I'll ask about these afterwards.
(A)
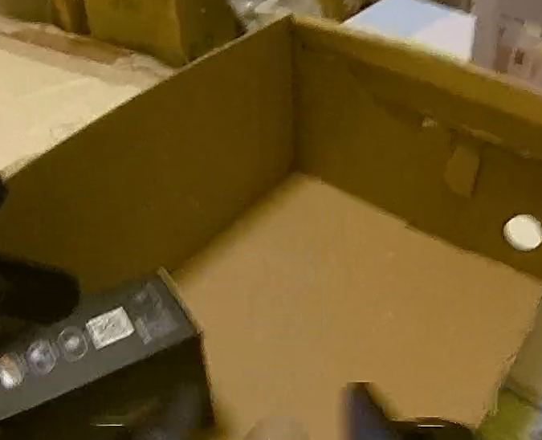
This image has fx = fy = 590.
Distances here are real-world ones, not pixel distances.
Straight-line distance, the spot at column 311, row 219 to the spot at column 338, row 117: 0.072 m.
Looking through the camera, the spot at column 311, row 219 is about 0.410 m away.
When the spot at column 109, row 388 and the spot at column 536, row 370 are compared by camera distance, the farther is the spot at column 536, row 370.
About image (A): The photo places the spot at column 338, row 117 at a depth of 0.392 m.
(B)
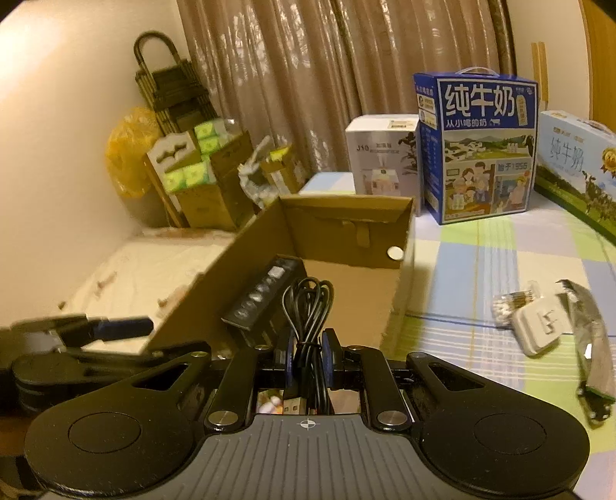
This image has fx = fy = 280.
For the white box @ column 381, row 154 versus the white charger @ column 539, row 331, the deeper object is the white box.
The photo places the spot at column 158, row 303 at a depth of 0.962 m.
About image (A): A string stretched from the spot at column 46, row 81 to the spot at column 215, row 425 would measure 1.052 m.
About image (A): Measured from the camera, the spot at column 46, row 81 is 1.166 m away.
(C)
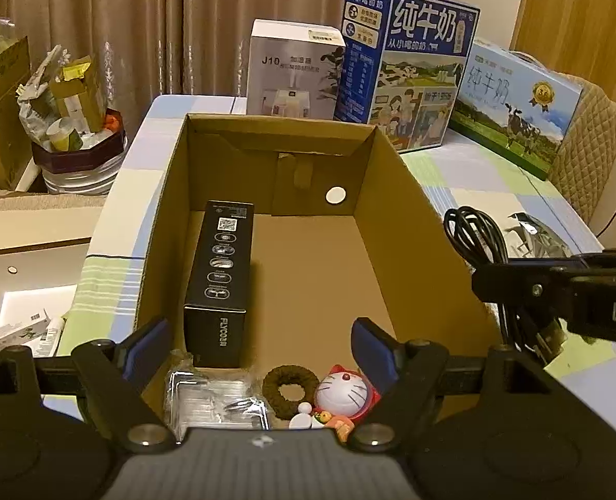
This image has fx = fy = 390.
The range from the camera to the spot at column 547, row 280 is 0.145 m.
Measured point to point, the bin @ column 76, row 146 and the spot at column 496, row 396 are 1.131 m apart.
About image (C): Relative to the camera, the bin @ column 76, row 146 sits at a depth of 0.912 m.
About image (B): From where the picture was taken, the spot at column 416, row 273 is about 0.428 m away.
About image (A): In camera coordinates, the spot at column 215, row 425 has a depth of 0.295 m.
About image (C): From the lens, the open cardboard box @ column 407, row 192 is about 0.343 m away.
